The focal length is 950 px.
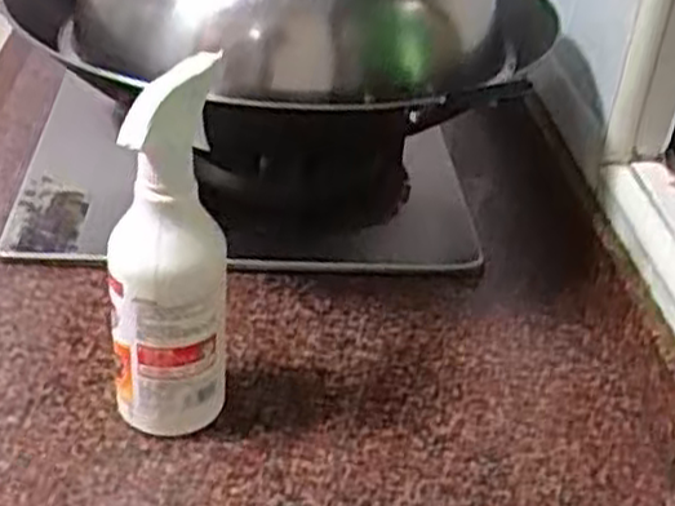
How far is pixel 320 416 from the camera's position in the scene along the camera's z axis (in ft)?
2.14

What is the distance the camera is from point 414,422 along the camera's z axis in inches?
25.70

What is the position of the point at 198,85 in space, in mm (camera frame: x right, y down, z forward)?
(-82, -98, 562)

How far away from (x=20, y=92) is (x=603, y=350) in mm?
636

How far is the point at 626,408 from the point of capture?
680 mm

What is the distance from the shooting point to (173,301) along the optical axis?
56.2cm

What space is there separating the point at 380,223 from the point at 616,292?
0.25 metres

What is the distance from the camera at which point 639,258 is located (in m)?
0.72

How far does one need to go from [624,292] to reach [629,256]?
31 mm

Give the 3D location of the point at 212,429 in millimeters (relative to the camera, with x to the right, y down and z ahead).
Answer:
(-83, 117, 636)

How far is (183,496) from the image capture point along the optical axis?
0.58m

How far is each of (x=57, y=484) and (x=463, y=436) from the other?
0.864ft

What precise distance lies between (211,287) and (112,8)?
1.120 ft

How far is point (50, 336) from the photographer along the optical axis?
0.70 m

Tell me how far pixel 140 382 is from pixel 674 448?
357 millimetres

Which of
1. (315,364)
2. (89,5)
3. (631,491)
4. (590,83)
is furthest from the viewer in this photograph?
(590,83)

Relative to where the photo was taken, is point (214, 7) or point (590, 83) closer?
point (214, 7)

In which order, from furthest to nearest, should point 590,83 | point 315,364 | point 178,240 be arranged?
1. point 590,83
2. point 315,364
3. point 178,240

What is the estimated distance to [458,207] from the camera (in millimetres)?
819

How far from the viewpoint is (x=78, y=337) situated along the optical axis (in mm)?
702

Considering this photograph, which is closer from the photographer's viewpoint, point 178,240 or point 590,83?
point 178,240

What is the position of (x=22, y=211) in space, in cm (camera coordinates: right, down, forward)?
(-26.8, -3.6, 82.1)

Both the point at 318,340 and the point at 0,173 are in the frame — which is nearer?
the point at 318,340
